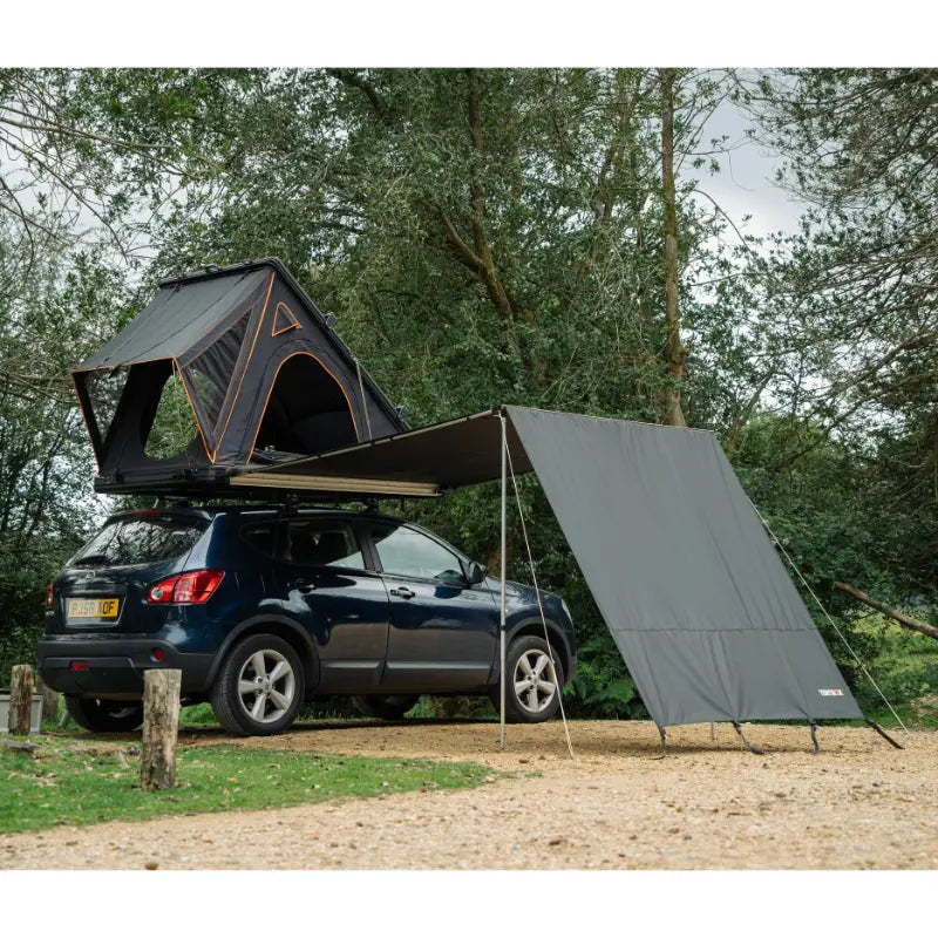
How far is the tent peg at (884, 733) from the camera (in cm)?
1003.9
